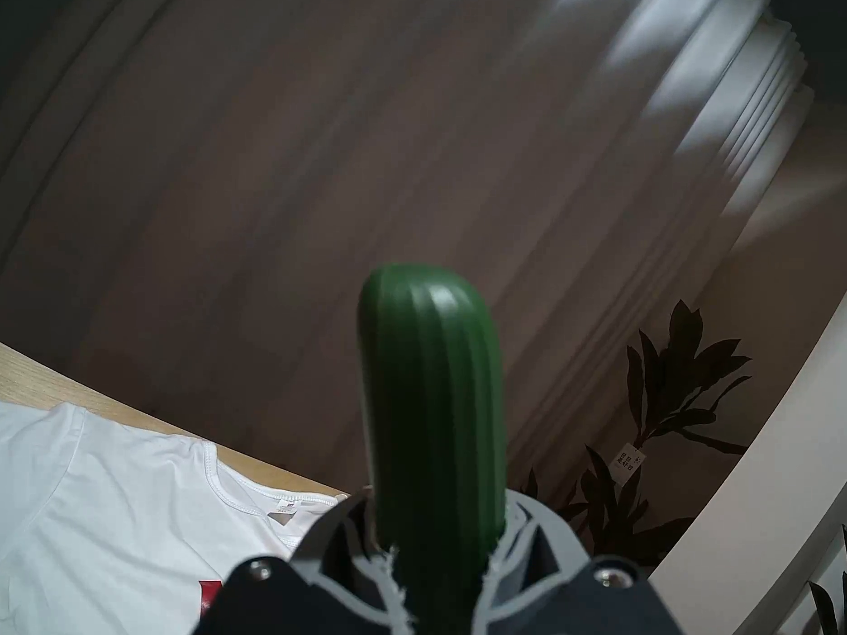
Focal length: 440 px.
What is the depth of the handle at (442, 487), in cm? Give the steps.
Physical span ≈ 2.8 cm
Opposite edges: (373, 493), (506, 482)
Span in pixels = √((506 - 373)² + (493 - 482)²) = 133 px
Distance from the camera = focal length · physical span / span in pixels = 440 · 2.8 / 133 = 9.3 cm
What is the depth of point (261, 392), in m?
1.099
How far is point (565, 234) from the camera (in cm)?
129.5
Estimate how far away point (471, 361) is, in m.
0.085
